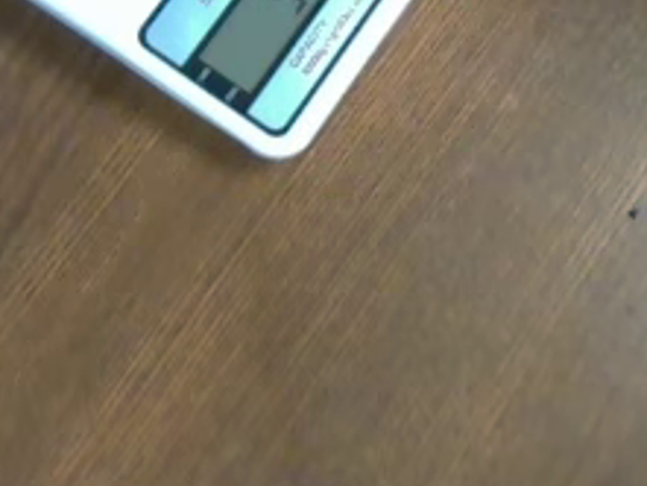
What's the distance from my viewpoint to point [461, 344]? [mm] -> About 323 mm from the camera.
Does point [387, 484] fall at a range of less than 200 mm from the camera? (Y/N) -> N
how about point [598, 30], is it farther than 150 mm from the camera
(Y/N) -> Y
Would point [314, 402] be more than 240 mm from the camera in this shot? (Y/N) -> Y
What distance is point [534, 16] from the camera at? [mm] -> Close to 338 mm.
